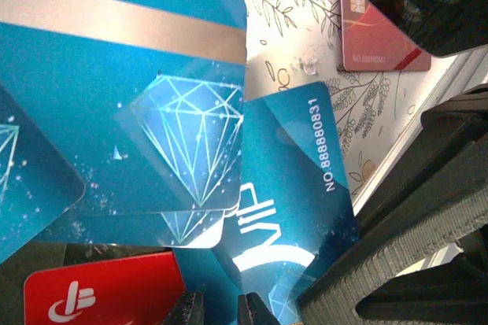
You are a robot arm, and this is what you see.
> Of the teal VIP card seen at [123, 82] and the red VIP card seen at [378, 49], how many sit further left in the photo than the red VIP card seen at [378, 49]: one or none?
one
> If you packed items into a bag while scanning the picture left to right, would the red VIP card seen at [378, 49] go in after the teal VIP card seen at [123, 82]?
yes
